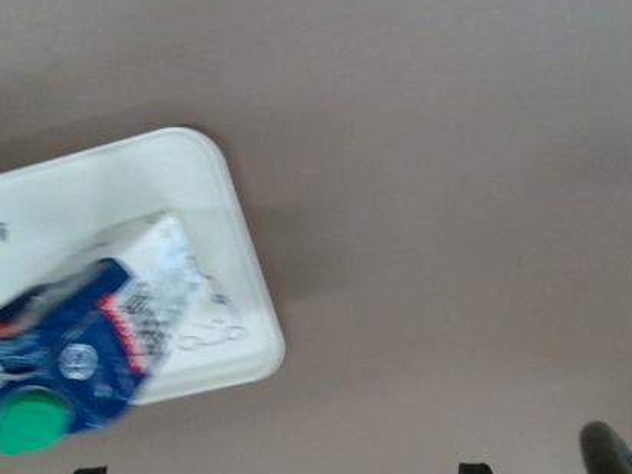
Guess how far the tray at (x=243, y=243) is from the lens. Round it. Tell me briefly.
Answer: Close to 46 centimetres.
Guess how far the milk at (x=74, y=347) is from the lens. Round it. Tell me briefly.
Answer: Close to 29 centimetres.
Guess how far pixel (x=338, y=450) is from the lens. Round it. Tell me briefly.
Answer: Close to 53 centimetres.
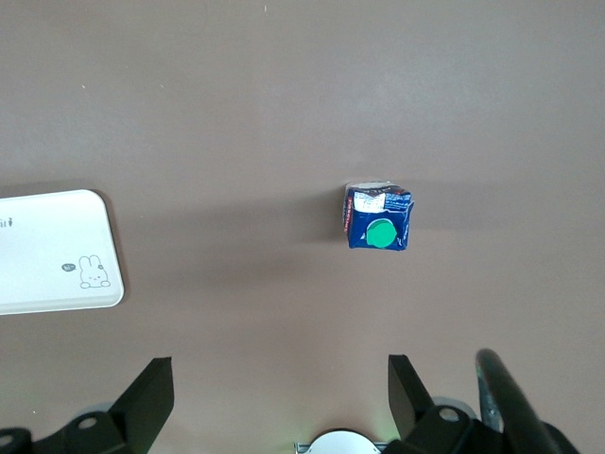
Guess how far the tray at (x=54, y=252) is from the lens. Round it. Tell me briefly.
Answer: Close to 66 centimetres.
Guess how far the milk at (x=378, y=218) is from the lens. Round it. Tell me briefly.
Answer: Close to 44 centimetres.
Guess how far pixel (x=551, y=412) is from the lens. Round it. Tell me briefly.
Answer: Close to 66 centimetres.
